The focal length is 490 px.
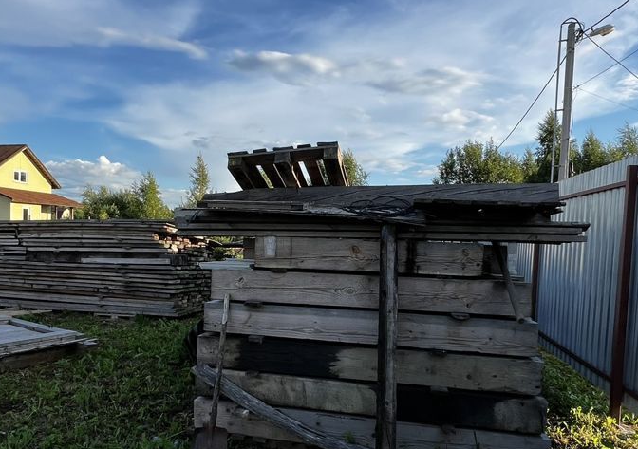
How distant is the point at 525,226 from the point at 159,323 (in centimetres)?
761

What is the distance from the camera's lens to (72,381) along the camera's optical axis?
561 centimetres

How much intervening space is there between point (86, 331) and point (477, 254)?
24.1 ft

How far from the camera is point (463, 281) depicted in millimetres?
3581

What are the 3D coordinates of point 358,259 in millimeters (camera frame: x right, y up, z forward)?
(281, -270, 3661)

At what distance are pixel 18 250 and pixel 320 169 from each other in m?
8.70

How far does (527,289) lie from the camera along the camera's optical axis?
3503 millimetres

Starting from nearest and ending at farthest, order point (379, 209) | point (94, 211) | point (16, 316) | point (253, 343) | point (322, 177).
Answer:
point (379, 209) < point (253, 343) < point (322, 177) < point (16, 316) < point (94, 211)

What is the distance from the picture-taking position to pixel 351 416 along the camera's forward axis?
3.68m

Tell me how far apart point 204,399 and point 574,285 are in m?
4.91

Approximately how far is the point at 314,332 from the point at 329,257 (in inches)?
23.1

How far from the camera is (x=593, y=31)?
14370 mm

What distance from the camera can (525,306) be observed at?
3.51 metres

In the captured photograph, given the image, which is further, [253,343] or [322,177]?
[322,177]

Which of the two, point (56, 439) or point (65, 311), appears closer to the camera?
point (56, 439)

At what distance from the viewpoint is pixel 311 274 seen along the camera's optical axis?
3744 mm

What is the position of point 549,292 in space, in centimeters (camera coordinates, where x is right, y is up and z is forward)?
(335, -102, 734)

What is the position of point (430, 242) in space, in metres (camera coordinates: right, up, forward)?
(0.80, -0.14, 3.62)

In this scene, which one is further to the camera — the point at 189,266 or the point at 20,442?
the point at 189,266

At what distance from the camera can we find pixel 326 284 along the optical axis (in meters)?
3.72

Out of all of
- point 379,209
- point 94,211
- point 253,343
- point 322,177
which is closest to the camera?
point 379,209

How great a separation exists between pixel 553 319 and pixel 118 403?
231 inches

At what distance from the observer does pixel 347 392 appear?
3.67 m
